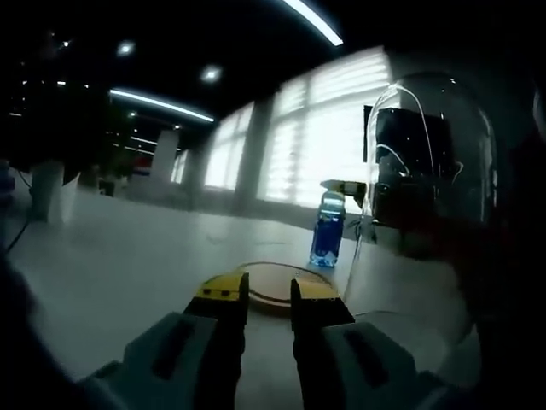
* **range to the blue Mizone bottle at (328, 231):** 41cm
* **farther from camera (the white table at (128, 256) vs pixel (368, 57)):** pixel (368, 57)
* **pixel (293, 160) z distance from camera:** 207cm
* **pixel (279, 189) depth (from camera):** 216cm
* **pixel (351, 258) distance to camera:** 53cm
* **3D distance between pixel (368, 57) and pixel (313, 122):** 111cm
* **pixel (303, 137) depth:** 202cm
